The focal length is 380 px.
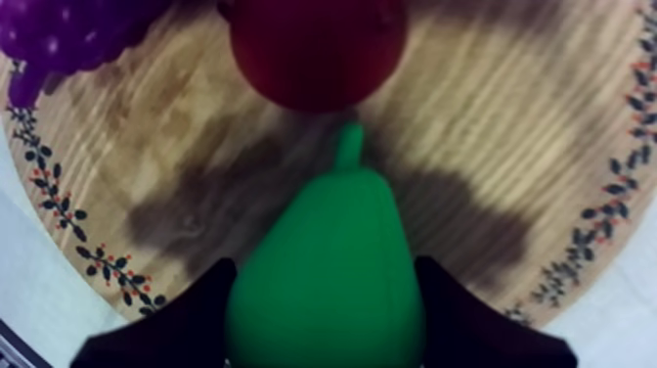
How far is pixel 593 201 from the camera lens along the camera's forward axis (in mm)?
136

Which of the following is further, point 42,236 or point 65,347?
point 65,347

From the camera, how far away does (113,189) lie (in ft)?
0.47

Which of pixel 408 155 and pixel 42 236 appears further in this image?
pixel 42 236

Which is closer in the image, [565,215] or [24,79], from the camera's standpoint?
[24,79]

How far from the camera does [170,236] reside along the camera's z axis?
5.83 inches

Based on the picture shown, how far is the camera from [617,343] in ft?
0.58

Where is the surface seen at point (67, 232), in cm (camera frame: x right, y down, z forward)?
(-13.0, 2.2, 14.7)

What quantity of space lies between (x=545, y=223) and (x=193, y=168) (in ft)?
0.47

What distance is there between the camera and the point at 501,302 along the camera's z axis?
0.15 m

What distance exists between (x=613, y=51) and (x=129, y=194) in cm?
20.8

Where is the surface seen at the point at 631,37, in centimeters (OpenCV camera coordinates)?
(11.9, -6.0, 11.3)

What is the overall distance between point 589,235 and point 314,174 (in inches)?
4.78

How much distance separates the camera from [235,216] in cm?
14.6

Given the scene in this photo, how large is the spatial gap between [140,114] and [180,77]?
0.074 feet

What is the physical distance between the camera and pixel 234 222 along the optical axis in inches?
5.76

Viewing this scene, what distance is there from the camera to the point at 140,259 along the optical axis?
152mm
